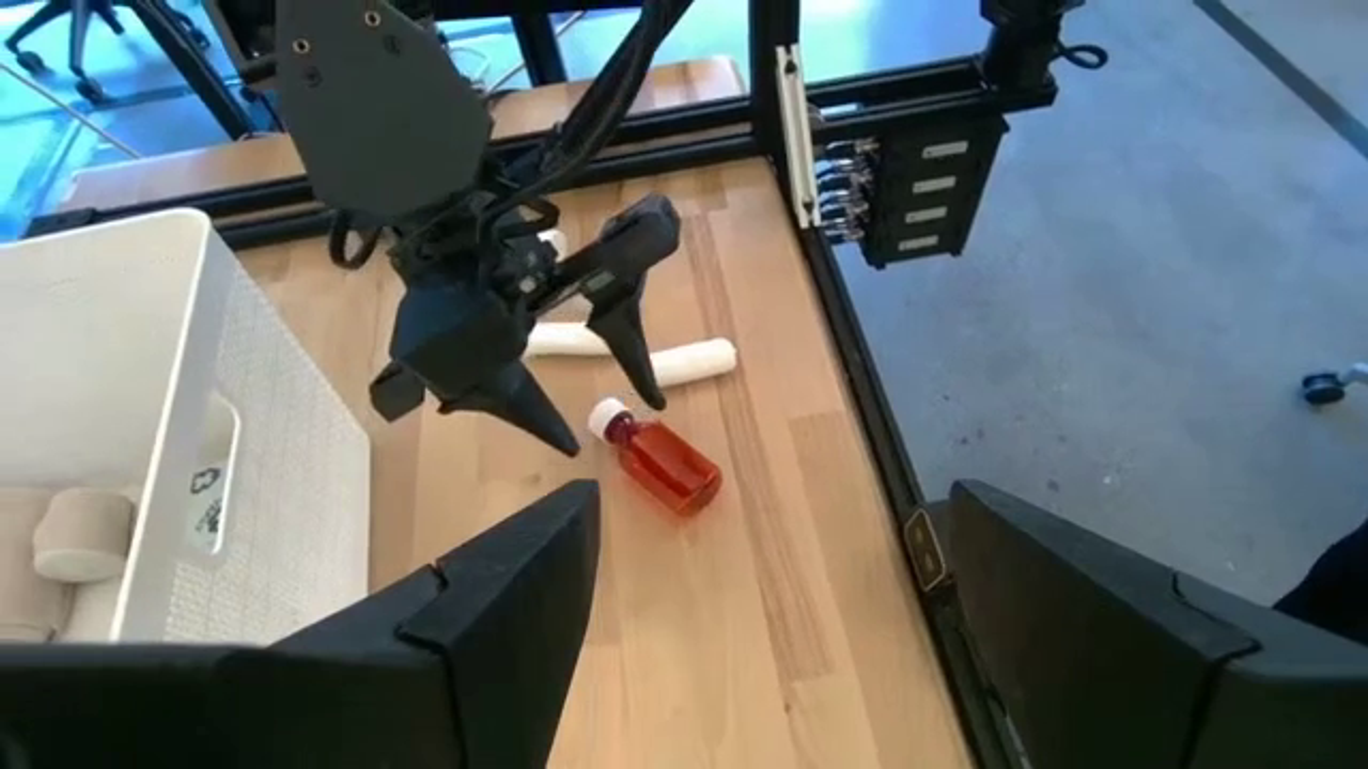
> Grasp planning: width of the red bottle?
Around 1.7 in
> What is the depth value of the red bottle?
Around 18.8 in
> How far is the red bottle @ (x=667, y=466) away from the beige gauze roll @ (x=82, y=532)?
Around 15.7 in
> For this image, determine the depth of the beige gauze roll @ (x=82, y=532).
Around 18.2 in
